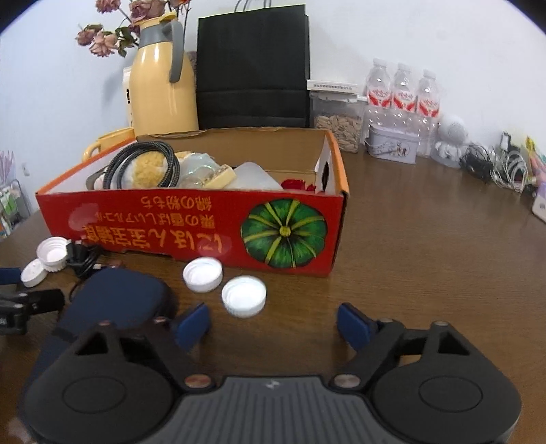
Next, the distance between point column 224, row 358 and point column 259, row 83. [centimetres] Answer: approximately 51.9cm
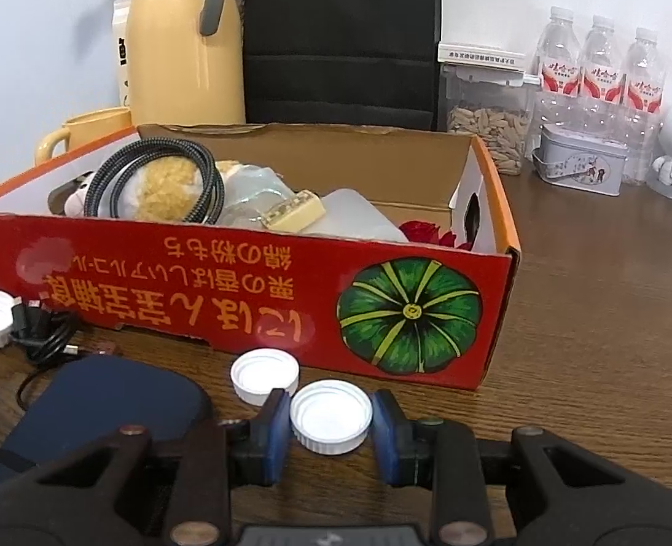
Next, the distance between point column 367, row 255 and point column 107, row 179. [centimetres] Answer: approximately 18.8cm
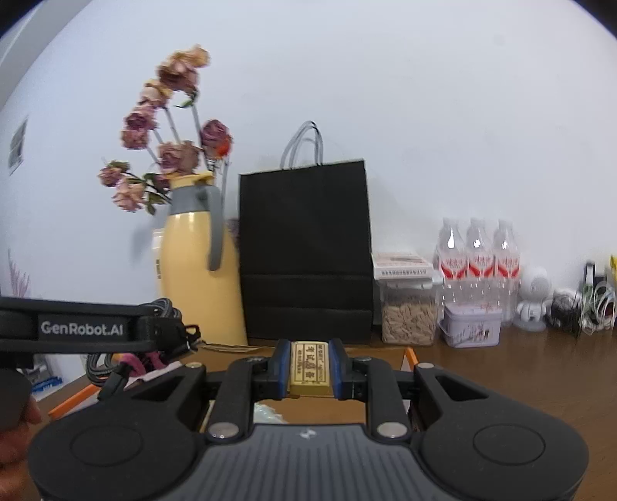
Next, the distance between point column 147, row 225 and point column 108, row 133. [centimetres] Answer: approximately 41.2cm
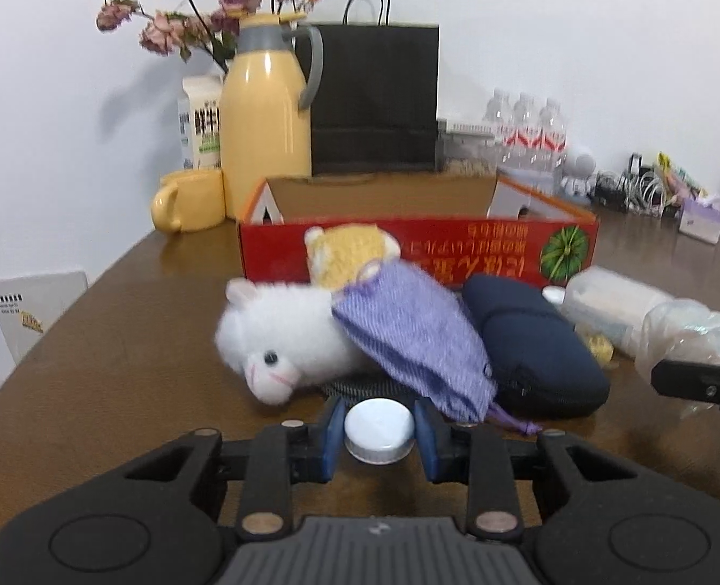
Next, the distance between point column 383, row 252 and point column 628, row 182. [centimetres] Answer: approximately 82.6cm
